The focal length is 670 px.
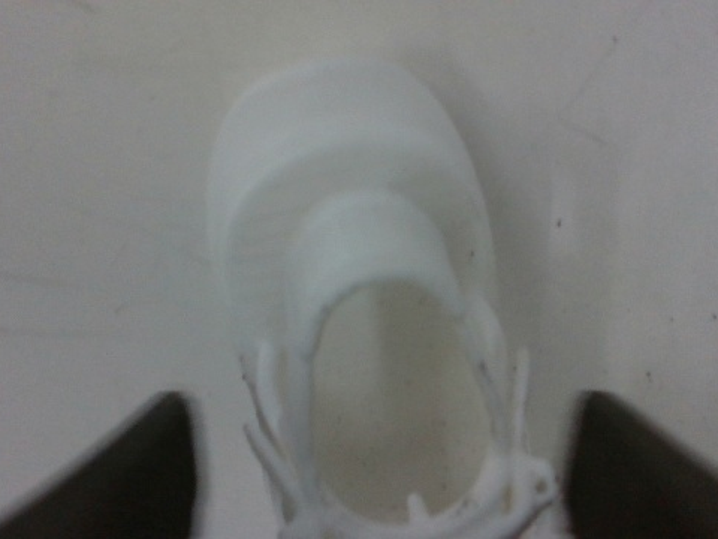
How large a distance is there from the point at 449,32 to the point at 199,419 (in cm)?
9.2

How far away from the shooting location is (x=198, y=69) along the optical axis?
4.43 inches

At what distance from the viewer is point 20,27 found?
0.106m

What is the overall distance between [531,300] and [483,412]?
29 millimetres

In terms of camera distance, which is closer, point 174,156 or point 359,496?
point 174,156

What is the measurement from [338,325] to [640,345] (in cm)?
6.9

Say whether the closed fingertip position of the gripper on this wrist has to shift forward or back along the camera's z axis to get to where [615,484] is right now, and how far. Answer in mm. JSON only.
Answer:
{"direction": "back", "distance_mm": 19}

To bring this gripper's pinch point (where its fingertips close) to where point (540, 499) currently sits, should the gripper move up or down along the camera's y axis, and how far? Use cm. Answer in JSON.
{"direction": "down", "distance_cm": 2.1}

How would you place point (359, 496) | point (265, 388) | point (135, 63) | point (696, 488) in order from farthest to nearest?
point (359, 496)
point (265, 388)
point (135, 63)
point (696, 488)

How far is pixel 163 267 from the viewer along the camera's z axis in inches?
4.99

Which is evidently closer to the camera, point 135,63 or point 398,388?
point 135,63

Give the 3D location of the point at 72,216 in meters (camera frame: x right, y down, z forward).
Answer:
(-0.051, -0.010, 0.120)

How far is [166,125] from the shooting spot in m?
0.116

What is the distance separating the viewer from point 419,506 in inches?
6.13

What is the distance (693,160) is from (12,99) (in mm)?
125

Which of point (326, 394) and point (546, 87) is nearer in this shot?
point (546, 87)

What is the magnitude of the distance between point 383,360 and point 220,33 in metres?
0.072

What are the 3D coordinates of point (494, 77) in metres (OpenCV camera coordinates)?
(0.024, -0.034, 0.121)

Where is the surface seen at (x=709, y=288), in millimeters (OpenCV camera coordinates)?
(76, 4, 150)

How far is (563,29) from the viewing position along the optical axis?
120mm

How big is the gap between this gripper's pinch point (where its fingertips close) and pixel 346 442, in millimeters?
34

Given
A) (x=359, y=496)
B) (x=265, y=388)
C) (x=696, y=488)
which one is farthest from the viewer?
(x=359, y=496)

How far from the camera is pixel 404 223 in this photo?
0.124m

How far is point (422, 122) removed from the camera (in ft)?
0.398

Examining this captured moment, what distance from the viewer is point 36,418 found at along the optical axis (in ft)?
0.448

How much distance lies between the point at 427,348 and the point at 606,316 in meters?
0.040

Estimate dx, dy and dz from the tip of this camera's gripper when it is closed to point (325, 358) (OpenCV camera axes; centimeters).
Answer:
(-1.0, -1.4, 2.2)
